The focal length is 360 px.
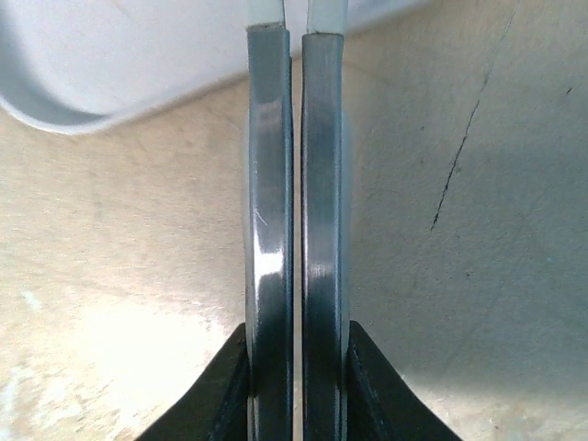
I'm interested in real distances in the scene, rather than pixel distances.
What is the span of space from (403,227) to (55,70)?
130 millimetres

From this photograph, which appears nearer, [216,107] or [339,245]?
[339,245]

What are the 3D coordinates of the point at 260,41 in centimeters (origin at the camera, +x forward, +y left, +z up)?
(7.3, 0.7, 3.6)

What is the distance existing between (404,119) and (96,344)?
0.13 m

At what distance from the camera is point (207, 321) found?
0.13 metres

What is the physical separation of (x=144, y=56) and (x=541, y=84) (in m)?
0.13

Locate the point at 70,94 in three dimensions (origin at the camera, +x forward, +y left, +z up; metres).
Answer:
(0.123, 0.077, 0.043)

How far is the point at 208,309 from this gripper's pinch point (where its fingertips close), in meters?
0.04

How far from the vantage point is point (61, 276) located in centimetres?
12.9

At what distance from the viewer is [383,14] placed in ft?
0.38

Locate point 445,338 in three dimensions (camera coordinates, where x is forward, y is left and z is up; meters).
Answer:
(0.120, -0.051, -0.040)

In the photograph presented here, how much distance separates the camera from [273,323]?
7.4 cm

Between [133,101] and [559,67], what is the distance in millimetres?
140

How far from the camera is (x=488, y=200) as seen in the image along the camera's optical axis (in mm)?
117

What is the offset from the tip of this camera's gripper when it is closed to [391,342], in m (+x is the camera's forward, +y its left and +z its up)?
(0.026, -0.032, -0.009)

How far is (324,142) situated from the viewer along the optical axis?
7.3 cm

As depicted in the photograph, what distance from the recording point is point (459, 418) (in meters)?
0.12

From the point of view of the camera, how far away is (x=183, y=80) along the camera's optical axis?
0.395 feet

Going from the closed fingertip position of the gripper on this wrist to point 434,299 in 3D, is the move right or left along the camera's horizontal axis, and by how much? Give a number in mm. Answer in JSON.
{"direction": "right", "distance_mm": 45}

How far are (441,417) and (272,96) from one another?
0.12 metres

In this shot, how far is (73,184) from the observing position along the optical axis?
12.7 cm

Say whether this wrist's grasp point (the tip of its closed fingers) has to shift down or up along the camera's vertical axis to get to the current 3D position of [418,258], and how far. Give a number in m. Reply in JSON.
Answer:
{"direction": "up", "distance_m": 0.019}

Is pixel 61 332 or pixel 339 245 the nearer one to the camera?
pixel 339 245

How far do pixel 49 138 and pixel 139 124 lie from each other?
0.111ft
